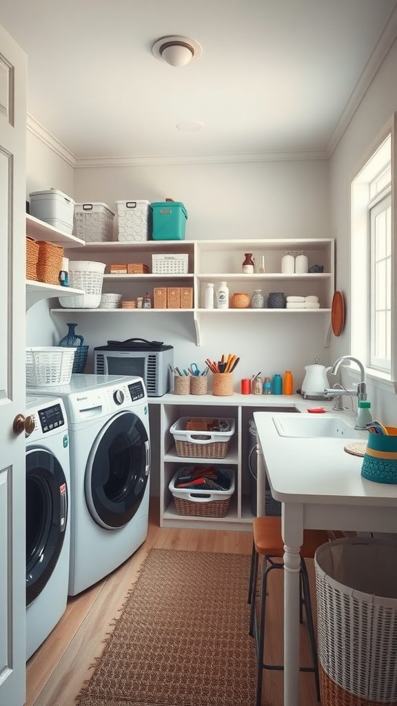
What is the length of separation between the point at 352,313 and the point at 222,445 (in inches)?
45.8

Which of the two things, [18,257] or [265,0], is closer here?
[18,257]

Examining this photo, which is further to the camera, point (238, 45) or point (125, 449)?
point (125, 449)

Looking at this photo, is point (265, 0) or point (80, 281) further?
point (80, 281)

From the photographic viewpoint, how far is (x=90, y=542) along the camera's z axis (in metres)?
2.19

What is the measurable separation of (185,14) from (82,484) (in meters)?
2.07

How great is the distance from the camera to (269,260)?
130 inches

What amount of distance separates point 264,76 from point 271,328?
1.61 m

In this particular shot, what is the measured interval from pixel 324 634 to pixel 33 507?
3.85ft

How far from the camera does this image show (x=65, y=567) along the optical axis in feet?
6.58

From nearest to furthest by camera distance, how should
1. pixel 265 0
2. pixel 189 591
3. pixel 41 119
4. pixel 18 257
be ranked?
pixel 18 257, pixel 265 0, pixel 189 591, pixel 41 119

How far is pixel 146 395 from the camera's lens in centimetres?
272

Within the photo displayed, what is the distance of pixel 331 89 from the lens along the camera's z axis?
2.43 meters

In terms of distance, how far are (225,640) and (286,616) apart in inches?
28.4

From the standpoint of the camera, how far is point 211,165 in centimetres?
333

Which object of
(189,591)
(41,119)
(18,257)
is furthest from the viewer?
(41,119)

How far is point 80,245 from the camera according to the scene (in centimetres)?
288

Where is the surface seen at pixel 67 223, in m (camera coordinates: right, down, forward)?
(-0.73, -0.73, 2.54)

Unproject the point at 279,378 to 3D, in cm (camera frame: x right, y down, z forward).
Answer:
(57, 18, 322)

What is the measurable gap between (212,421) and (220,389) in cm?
27

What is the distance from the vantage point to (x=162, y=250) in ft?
10.9

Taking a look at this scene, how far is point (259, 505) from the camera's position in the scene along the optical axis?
7.32 ft

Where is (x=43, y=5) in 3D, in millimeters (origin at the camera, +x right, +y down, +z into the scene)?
(-617, -1377, 1803)
